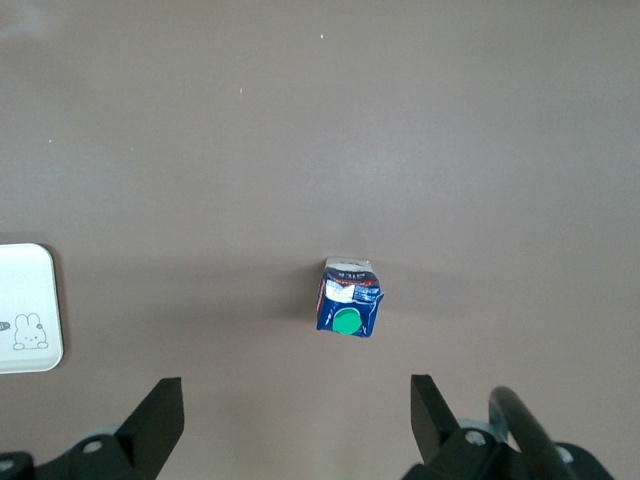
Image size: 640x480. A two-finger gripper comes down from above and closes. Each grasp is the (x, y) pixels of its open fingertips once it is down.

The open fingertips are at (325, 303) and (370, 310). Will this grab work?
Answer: No

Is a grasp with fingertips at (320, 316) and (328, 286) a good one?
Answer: No

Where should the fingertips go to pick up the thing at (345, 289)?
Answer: [[314, 297], [382, 310]]

